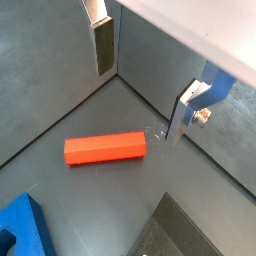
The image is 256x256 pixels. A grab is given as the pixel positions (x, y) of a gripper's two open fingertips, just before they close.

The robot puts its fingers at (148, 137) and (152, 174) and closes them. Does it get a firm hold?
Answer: No

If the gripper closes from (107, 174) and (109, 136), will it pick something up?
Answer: Yes

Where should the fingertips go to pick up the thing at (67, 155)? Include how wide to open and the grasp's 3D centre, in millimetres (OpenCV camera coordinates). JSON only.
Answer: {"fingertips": [[94, 134], [97, 179]], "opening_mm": 77, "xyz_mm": [-57, 39, 310]}

